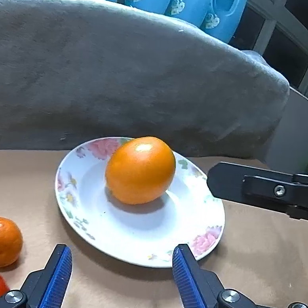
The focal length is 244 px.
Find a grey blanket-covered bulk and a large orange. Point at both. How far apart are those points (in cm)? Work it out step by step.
Grey blanket-covered bulk: pixel (48, 74), depth: about 23.2 cm
Large orange: pixel (140, 170), depth: about 22.4 cm
Gap across the image: about 14.1 cm
Depth gap = 23.2 - 22.4 = 0.8 cm
Distance = sqrt(gap across the image^2 + depth gap^2) = sqrt(14.1^2 + 0.8^2) = 14.1 cm
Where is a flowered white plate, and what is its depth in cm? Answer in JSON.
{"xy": [88, 217], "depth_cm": 22.2}
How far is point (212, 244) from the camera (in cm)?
21.3
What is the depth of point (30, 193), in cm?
24.0
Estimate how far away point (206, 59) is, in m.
0.270
